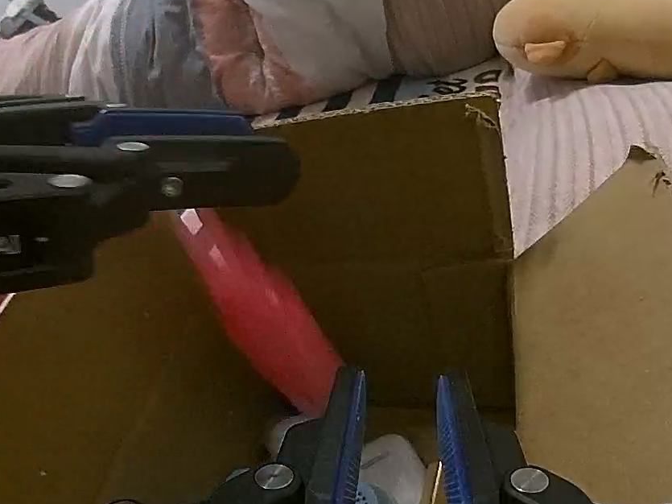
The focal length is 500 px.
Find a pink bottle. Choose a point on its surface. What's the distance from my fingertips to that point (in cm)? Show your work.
Where the fingertips would meet: pixel (396, 395), depth ~ 12.9 cm
Pink bottle: pixel (257, 305), depth ~ 17.5 cm
Forward = object depth - fingertip depth = 17.5 - 12.9 = 4.6 cm
Right of the fingertips ~ -5.0 cm
Down from the fingertips ~ -2.0 cm
Distance = sqrt(forward**2 + right**2 + down**2) = sqrt(4.6**2 + (-5.0)**2 + (-2.0)**2) = 7.1 cm
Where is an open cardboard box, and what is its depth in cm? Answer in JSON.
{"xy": [627, 320], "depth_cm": 11.8}
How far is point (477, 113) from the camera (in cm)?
15.1
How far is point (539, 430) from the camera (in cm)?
12.2
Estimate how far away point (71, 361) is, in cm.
14.5
